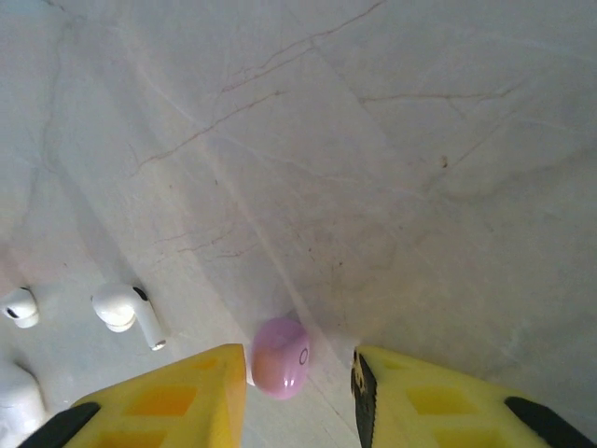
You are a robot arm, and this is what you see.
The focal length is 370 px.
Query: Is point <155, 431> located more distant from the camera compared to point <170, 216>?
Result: No
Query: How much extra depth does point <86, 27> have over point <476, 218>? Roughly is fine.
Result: 5 centimeters
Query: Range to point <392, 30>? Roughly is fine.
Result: 7 centimeters
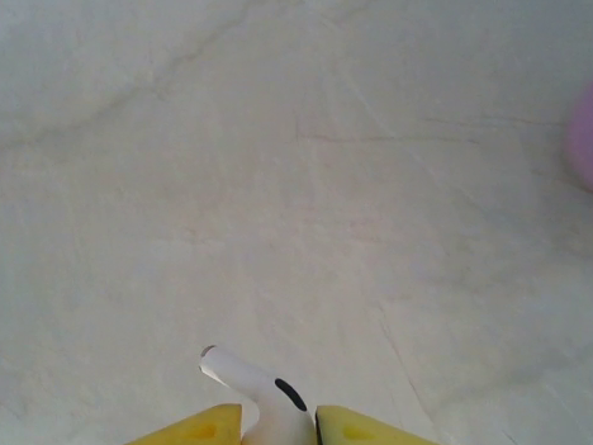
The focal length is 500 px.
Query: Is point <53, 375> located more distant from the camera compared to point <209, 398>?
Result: Yes
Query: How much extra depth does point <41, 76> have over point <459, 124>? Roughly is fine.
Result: 8 centimeters
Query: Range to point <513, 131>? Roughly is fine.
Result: 17 centimeters
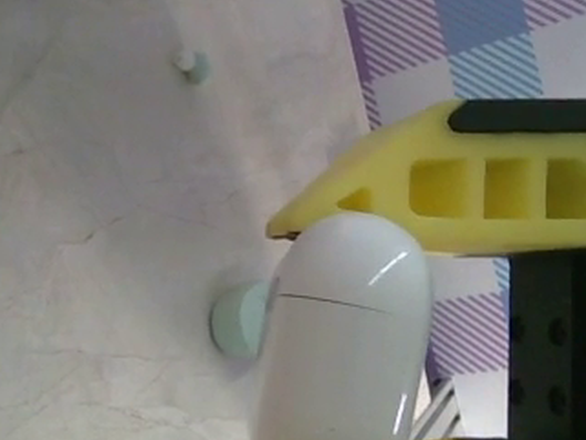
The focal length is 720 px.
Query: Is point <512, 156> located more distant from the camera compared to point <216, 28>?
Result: No
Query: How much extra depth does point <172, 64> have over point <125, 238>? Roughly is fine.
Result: 7 centimeters
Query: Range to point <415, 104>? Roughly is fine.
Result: 81 centimeters
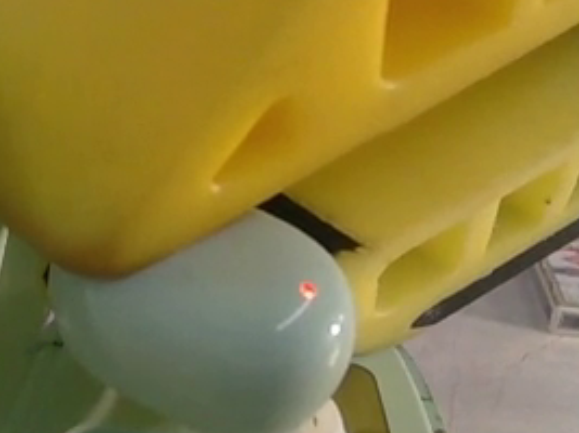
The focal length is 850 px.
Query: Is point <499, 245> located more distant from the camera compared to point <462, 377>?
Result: No
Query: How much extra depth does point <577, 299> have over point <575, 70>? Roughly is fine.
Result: 43 centimeters
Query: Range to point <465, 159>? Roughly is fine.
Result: 7 centimeters
